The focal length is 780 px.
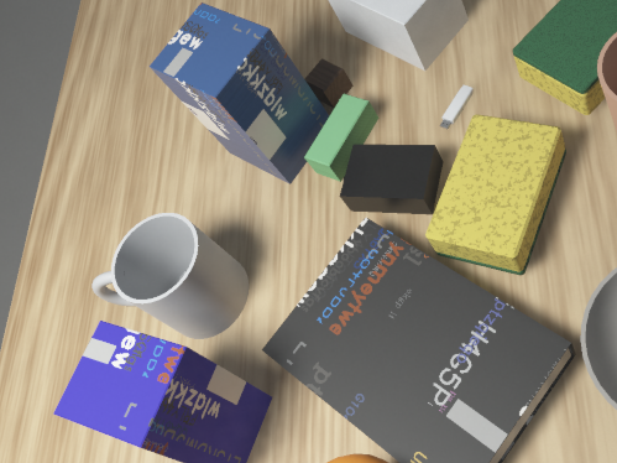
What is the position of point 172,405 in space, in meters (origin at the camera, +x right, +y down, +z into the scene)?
(-0.084, 0.108, 0.499)

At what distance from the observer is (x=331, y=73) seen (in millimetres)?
686

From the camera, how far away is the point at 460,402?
51.1 cm

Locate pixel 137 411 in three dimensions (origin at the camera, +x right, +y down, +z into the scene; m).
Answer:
(-0.104, 0.110, 0.493)

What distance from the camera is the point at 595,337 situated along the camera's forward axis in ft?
1.623

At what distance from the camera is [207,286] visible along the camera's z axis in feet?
1.975

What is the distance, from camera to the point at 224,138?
0.685 m

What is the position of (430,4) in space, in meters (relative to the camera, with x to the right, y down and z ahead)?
(0.102, -0.190, 0.639)

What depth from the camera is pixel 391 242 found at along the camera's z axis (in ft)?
1.927

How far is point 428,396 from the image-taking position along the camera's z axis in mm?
522

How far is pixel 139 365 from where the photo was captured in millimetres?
508

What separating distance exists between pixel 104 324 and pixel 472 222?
264 millimetres

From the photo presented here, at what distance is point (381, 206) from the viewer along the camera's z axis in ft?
2.041
